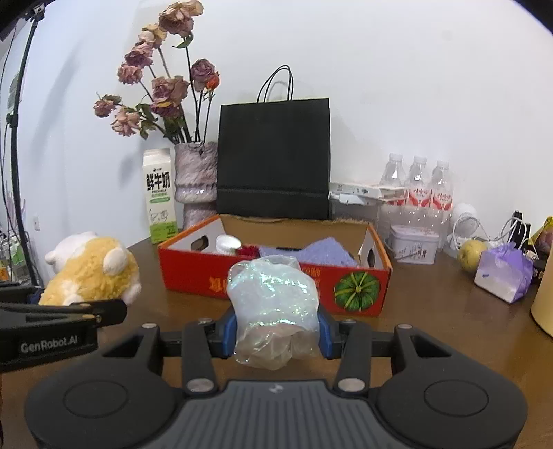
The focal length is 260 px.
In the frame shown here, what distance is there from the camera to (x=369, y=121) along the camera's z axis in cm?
53.2

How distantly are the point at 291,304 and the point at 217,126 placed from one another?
0.64 metres

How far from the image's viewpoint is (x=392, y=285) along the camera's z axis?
396mm

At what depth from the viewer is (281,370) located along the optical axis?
0.756 feet

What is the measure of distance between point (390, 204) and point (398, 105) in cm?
25.1

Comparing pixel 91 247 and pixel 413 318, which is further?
pixel 413 318

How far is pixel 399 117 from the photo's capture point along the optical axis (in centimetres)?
50.7

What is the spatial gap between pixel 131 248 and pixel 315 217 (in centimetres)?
43.9

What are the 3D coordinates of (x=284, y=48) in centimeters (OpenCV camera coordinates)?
(1.9, -51.7, 51.0)

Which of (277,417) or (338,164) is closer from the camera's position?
(277,417)

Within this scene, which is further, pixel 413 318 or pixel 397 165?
pixel 397 165

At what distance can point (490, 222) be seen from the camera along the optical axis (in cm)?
51.4

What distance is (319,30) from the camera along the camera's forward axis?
0.47 meters

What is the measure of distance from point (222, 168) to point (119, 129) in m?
0.26

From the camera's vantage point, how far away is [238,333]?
0.12 m

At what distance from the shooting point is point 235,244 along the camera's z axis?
411 mm

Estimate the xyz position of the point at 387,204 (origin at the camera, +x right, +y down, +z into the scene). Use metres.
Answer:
(0.248, -0.101, 0.536)

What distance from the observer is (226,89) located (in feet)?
1.91

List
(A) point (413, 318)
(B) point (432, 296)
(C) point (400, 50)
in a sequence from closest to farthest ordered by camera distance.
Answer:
(A) point (413, 318) < (B) point (432, 296) < (C) point (400, 50)

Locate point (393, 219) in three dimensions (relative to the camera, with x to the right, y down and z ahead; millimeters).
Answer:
(268, -70, 546)

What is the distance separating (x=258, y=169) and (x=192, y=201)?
17.4 cm

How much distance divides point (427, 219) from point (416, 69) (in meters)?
0.38

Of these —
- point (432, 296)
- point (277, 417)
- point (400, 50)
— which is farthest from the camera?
point (400, 50)
